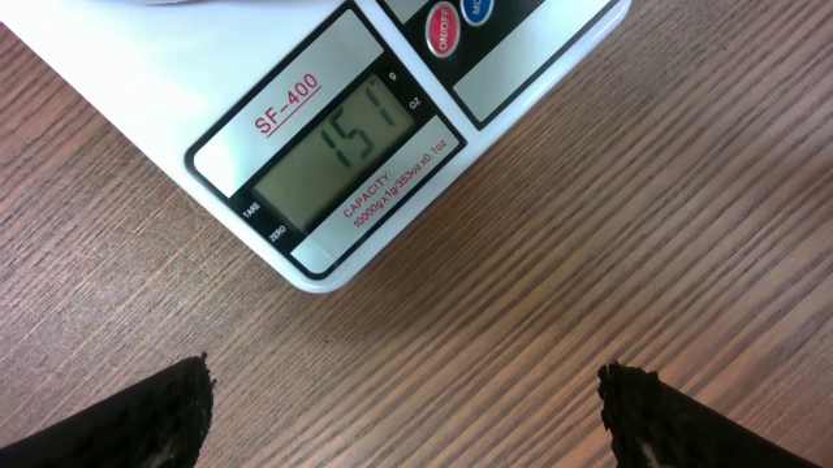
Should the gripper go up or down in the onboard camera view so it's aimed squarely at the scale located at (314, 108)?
Up
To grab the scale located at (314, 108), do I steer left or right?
Left
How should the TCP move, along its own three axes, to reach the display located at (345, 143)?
Left by 2.2 centimetres, up by 4.0 centimetres, forward by 5.8 centimetres
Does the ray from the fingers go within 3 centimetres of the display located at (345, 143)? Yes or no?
No
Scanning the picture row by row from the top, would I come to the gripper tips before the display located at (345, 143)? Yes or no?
No
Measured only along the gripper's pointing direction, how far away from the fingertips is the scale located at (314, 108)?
5.8 centimetres
